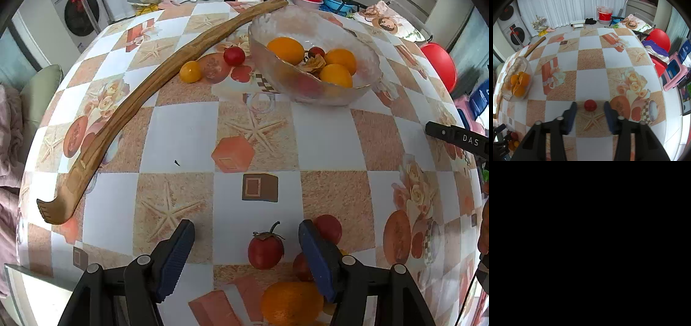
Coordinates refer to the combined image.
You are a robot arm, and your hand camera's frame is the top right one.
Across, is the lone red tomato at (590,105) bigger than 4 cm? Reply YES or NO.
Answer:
NO.
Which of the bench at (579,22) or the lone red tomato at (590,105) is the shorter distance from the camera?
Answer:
Of the bench at (579,22) and the lone red tomato at (590,105), the lower depth value goes to the lone red tomato.
